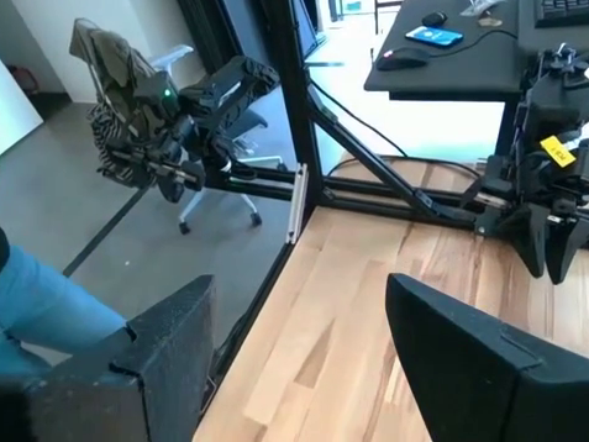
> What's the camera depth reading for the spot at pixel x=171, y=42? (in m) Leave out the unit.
3.14
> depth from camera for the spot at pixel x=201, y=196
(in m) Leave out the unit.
2.29
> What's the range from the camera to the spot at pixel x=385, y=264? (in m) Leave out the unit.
0.70
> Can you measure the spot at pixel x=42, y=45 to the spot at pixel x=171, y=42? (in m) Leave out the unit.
1.21
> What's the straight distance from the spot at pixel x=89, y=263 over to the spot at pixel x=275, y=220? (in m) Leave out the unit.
1.04
